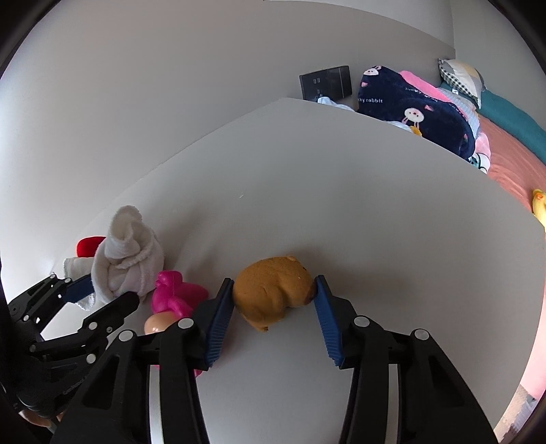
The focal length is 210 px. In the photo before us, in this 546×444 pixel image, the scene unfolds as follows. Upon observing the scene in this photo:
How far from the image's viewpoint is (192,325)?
0.07 m

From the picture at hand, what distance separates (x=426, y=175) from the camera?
0.531 feet

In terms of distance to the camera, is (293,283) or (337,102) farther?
(337,102)

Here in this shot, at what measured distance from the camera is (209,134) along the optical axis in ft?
1.02

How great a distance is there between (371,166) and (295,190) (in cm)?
8.1

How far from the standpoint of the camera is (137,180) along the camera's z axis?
0.28 meters

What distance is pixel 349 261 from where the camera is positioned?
0.434 feet

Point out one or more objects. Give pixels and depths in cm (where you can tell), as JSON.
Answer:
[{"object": "brown toy animal", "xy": [273, 293], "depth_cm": 10.3}, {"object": "pink doll", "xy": [173, 296], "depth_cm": 10.7}, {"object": "cloth", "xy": [126, 256], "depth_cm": 12.0}, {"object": "dark wall socket plate", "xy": [326, 81], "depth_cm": 37.4}, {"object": "yellow toy", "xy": [539, 205]}, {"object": "navy blanket", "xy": [416, 110], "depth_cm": 29.6}]

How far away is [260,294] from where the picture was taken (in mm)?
102

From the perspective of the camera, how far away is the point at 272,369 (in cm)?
10.2

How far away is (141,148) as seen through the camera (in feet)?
0.83

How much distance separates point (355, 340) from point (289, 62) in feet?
1.43

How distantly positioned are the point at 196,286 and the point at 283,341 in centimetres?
6.4

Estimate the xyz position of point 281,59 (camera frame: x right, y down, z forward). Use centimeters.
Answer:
(1.5, -32.0, 29.5)

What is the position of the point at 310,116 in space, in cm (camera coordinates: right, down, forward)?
(5.5, -17.0, 27.5)

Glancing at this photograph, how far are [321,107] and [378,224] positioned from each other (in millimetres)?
242

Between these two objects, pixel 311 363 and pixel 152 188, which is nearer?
pixel 311 363

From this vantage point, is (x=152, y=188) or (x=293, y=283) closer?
(x=293, y=283)
